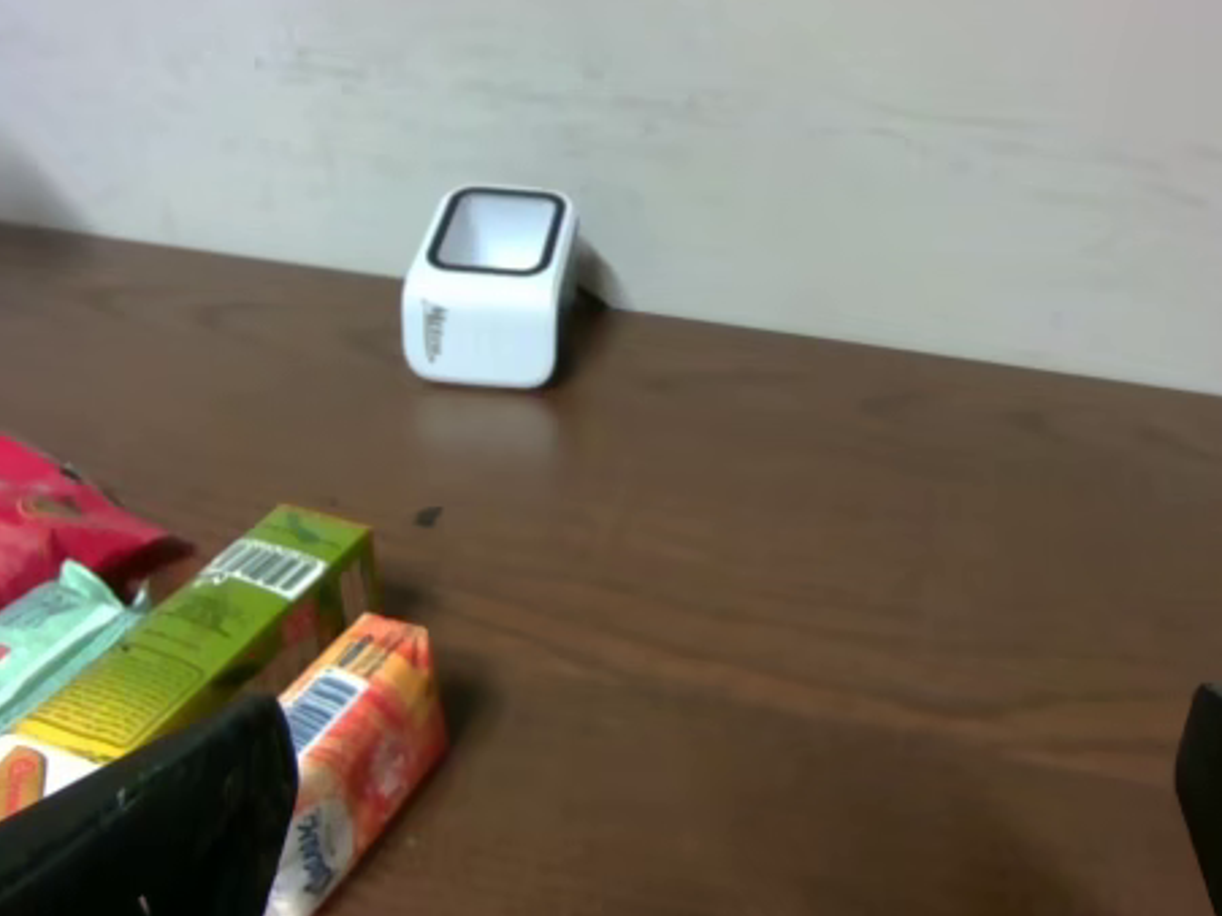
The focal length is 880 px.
Width of the white scanner please. Give it in cm. Tell me briefly.
=> Maybe 9.1cm.
Out of the orange carton and the white scanner, which one is the farther away? Tell me briefly.
=> The white scanner.
Find the real distance, not the image one, between the orange carton located at <361, 705> and the white scanner located at <489, 291>. Give it in cm. Tell me briefly.
=> Roughly 29.3cm in a straight line.
